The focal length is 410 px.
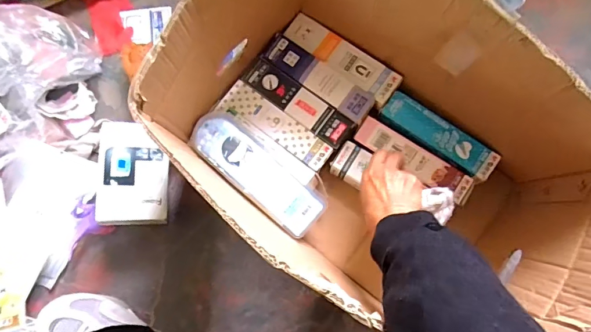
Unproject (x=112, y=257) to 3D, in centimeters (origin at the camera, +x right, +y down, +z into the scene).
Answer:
(-28.4, 14.2, 64.0)

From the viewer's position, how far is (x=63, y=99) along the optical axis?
68.3cm

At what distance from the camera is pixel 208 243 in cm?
63.7

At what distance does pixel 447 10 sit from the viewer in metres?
0.459

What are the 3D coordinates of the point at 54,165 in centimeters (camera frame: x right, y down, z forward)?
(-38.2, -0.1, 65.2)

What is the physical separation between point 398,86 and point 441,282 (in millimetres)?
380

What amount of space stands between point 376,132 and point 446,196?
15.6 cm

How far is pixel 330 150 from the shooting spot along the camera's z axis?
61.2cm

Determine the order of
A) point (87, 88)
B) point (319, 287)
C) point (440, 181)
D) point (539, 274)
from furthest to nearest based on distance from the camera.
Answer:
point (87, 88)
point (440, 181)
point (539, 274)
point (319, 287)

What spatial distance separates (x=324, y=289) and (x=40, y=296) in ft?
1.614

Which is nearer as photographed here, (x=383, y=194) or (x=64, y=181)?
(x=383, y=194)

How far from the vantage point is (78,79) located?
2.152 ft

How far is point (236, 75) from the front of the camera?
2.071ft

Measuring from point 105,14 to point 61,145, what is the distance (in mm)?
241

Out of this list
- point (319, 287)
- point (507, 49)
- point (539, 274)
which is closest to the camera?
point (319, 287)

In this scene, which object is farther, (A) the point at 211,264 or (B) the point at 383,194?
(A) the point at 211,264

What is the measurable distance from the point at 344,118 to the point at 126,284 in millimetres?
421

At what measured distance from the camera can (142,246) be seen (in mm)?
647

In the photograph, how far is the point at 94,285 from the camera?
634 mm

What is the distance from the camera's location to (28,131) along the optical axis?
1.960 ft

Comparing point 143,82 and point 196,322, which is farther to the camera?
point 196,322

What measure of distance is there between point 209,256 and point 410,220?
13.04 inches

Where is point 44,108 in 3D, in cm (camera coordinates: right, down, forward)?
(-40.2, -9.3, 65.9)
